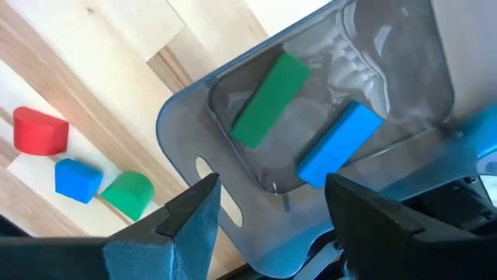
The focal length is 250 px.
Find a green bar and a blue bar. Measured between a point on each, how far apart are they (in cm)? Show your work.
Green bar: at (267, 98), depth ~ 18.4 cm
Blue bar: at (338, 144), depth ~ 19.8 cm
Gap across the image ~ 6.6 cm
Depth gap = 19.8 - 18.4 = 1.4 cm
Distance = sqrt(gap across the image**2 + depth gap**2) = sqrt(6.6**2 + 1.4**2) = 6.7 cm
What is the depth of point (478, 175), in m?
0.20
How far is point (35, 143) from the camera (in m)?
0.20
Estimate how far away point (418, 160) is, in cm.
21.9
